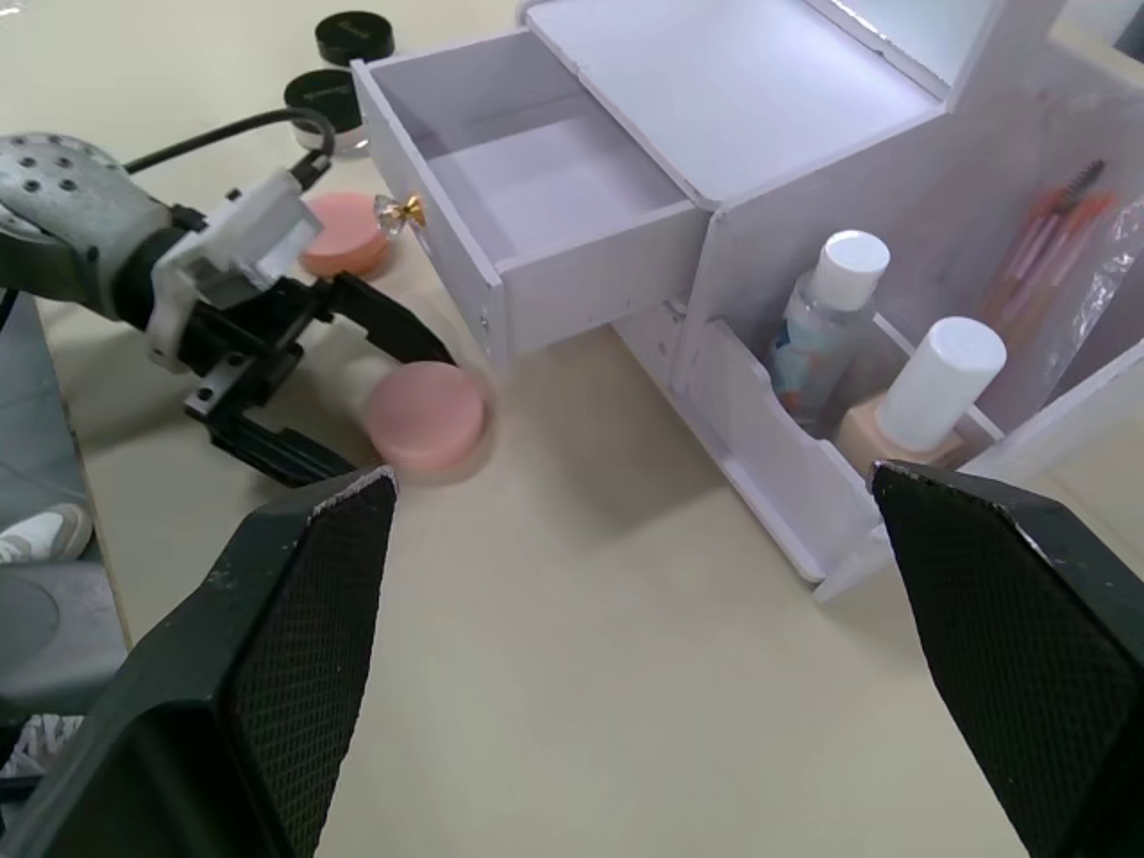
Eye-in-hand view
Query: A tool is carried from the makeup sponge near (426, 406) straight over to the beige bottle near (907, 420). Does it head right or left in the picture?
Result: right
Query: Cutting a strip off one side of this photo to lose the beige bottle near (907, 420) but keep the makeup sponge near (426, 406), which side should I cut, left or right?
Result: right
